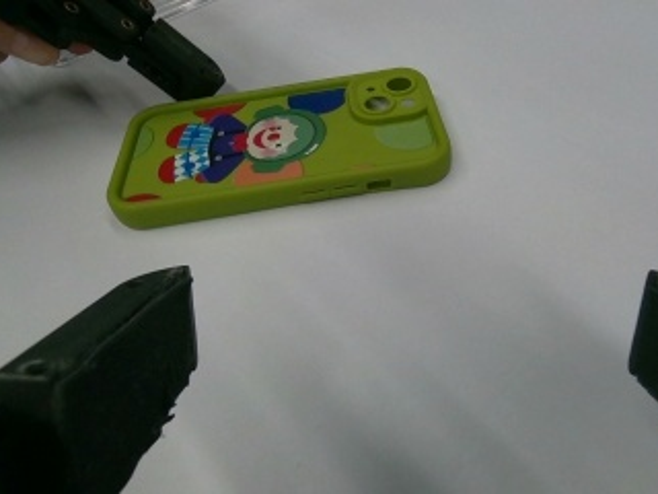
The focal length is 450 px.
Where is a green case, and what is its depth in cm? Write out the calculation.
Position in the image: (239, 153)
Endpoints: (114, 172), (441, 122)
Size in pixels = √((441 − 114)² + (172 − 122)²) = 331 px
Actual size ≈ 15.0 cm
Depth = focal length × actual size / size in pixels = 450 × 15.0 / 331 = 20.4 cm
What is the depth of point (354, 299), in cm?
16.6
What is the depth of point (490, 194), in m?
0.191
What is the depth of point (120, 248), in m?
0.192
